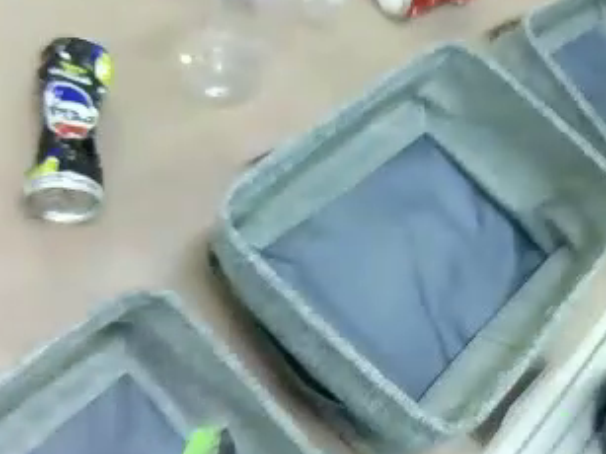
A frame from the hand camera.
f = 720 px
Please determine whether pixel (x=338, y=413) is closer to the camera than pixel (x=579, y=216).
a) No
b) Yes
b
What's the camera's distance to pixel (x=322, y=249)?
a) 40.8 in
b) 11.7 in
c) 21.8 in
c
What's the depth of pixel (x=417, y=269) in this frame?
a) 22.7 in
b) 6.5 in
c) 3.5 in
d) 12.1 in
a
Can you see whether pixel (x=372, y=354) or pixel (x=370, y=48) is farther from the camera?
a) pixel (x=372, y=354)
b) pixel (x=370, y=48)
b
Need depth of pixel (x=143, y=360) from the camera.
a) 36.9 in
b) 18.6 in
b
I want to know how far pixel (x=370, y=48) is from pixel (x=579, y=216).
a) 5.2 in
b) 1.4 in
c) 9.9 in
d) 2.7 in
c
